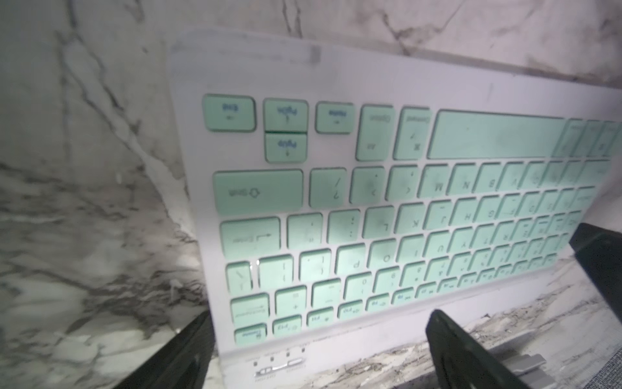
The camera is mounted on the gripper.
From this vantage point, how far off is point (536, 351)? Roughly is fine. Approx. 26 cm
From this vantage point, how far off is point (142, 188)? Roughly is fine. Approx. 7 cm
From this vantage point, how far off is point (191, 128)? Roughly is fine. Approx. 6 cm
From this vantage point, how far off is point (350, 106)? Roughly is fine. Approx. 7 cm
